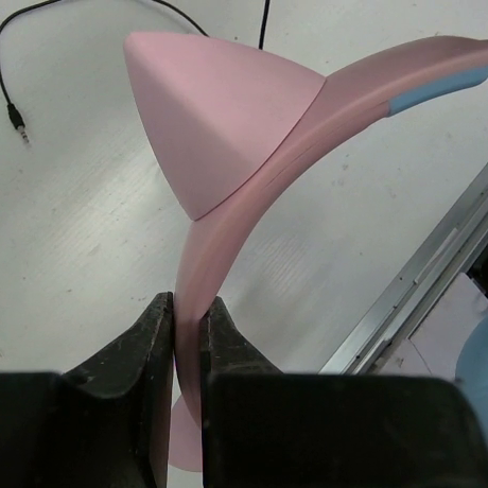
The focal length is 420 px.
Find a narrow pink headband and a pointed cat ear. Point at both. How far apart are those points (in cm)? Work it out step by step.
Narrow pink headband: at (239, 119), depth ≈ 9.9 cm
Pointed cat ear: at (220, 103), depth ≈ 9.9 cm
Gap in the image plane ≈ 0.6 cm
Depth gap = 9.9 - 9.9 = 0.0 cm
Distance = sqrt(gap in the image plane^2 + depth gap^2) = sqrt(0.6^2 + 0.0^2) = 0.6 cm
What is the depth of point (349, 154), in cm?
38.6
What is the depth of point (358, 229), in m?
0.383
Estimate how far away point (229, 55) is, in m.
0.104
